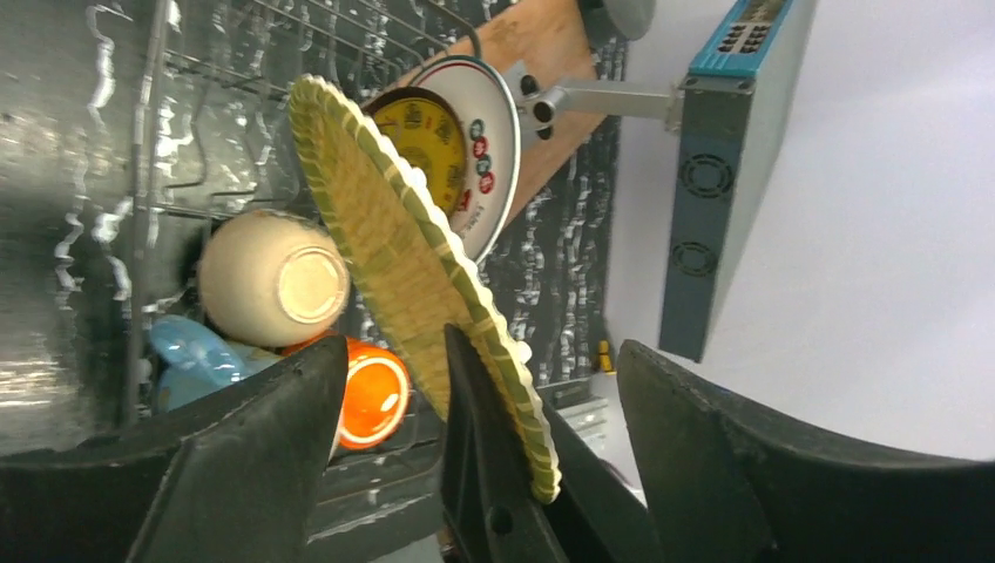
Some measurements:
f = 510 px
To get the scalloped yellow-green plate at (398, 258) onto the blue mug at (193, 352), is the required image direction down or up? down
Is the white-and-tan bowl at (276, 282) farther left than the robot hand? yes
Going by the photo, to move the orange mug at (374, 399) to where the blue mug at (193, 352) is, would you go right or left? left
